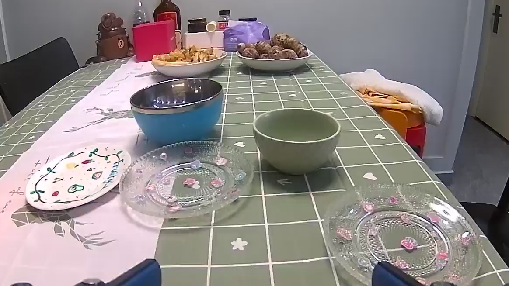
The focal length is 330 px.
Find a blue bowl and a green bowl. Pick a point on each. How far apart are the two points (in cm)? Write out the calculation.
Blue bowl: pixel (176, 110), depth ≈ 36.7 cm
Green bowl: pixel (298, 144), depth ≈ 32.1 cm
Difference across the image ≈ 14.4 cm
Depth difference = 36.7 − 32.1 = 4.6 cm
Distance = √(difference across the image² + depth difference²) = √(14.4² + 4.6²) = 15.1 cm
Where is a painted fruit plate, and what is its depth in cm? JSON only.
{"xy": [79, 175], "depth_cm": 36.3}
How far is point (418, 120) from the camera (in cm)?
101.9
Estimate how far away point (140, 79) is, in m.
0.732
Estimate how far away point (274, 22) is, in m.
1.113
